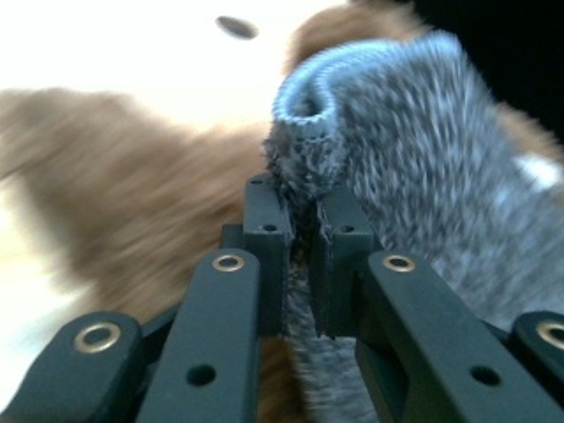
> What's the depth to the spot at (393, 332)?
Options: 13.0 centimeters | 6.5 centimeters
6.5 centimeters
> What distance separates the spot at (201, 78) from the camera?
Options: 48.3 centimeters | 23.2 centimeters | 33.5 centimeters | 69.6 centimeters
33.5 centimeters
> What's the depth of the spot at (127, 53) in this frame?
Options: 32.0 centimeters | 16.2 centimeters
32.0 centimeters
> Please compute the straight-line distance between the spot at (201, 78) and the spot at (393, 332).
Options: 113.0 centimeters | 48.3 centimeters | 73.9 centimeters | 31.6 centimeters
31.6 centimeters
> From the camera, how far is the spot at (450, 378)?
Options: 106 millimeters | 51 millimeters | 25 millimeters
51 millimeters
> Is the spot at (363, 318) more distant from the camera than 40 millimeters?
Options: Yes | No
Yes
